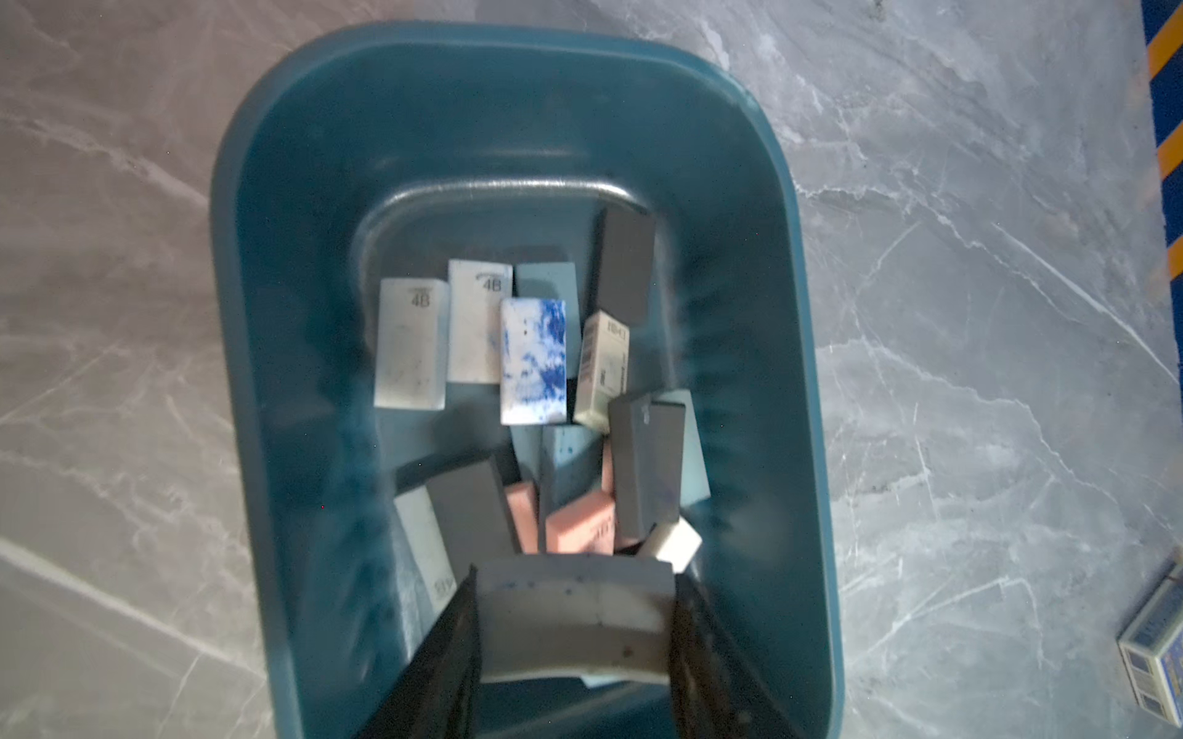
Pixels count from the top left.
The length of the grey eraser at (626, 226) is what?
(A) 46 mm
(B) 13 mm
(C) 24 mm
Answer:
A
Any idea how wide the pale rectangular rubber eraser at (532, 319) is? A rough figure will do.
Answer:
24 mm
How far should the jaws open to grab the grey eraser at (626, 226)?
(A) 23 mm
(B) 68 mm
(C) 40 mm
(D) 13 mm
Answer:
A
